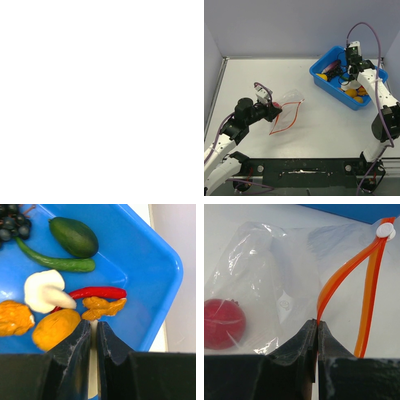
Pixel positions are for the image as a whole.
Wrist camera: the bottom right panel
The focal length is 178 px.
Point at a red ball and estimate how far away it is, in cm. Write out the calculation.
Location: (216, 323)
Edge pixels: (213, 349), (220, 299)
Span in the image = sqrt((220 - 213)^2 + (349 - 299)^2) = 50 px
Real span: about 8.4 cm
Depth = focal length * real span / span in the image = 178 * 8.4 / 50 = 29.9 cm
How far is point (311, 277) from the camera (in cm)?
38.7
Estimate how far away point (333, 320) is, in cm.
36.2
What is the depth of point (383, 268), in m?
0.453
